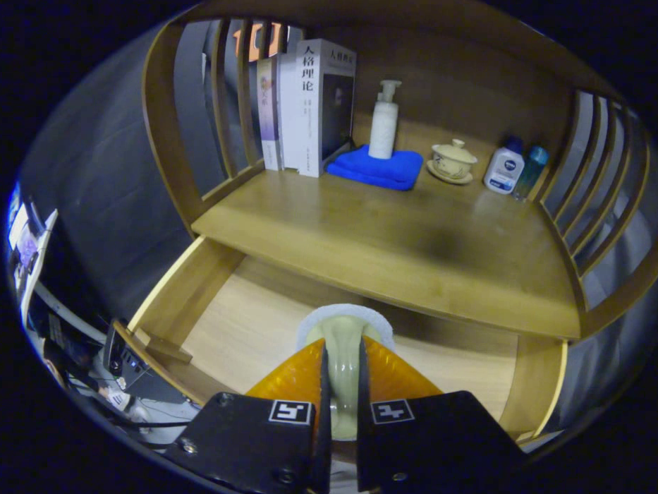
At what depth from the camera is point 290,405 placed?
0.061 metres

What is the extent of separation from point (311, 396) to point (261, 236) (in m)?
0.203

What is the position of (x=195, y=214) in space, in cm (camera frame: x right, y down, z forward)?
(-18.4, -5.0, 26.8)

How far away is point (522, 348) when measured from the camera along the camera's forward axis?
0.212 metres

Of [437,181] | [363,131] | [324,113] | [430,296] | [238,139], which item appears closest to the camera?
[430,296]

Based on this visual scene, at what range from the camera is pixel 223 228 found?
259 millimetres

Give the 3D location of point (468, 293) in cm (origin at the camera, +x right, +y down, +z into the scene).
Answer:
(13.0, 5.1, 18.0)

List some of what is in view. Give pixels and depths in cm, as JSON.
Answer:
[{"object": "open drawer", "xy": [242, 324], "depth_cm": 29.0}, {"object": "pump bottle", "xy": [384, 120], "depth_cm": 33.3}, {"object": "lidded cup", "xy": [453, 161], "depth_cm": 30.6}, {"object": "blue cloth", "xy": [376, 169], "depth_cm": 32.8}, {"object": "table", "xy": [383, 233], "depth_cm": 24.7}]

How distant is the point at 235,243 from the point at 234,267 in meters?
0.136

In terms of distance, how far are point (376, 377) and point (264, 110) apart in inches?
15.31

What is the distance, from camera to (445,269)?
0.204 meters

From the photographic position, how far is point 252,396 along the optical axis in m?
0.071

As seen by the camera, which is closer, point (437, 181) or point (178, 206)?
point (178, 206)

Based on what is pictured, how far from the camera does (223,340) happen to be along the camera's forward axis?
10.63 inches

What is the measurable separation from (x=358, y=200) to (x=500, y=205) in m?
0.253

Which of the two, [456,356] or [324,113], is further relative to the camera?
[324,113]

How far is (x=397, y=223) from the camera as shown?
0.856 feet

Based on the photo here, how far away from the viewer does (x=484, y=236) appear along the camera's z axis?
24.3cm
